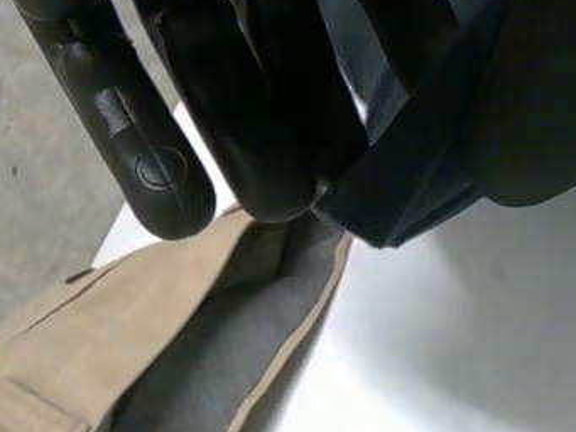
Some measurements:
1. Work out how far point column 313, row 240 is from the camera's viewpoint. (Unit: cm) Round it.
29cm
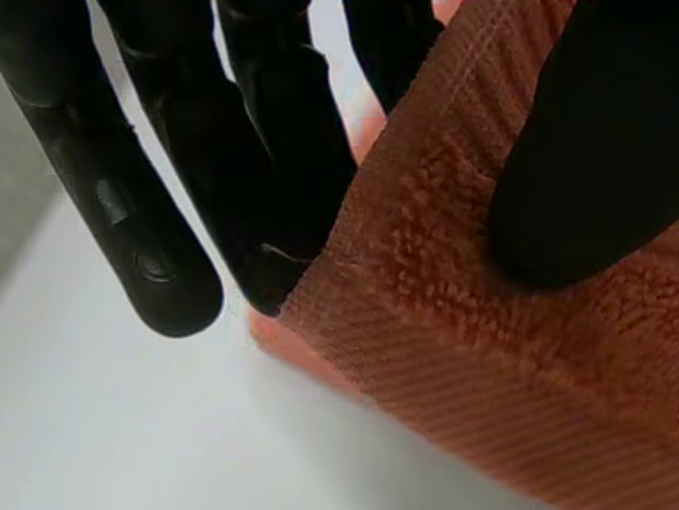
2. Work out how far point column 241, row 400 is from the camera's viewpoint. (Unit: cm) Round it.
30cm
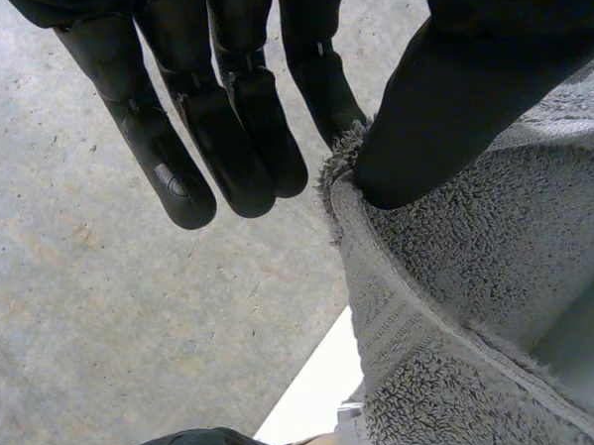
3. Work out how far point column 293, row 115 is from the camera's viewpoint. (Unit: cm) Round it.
69cm
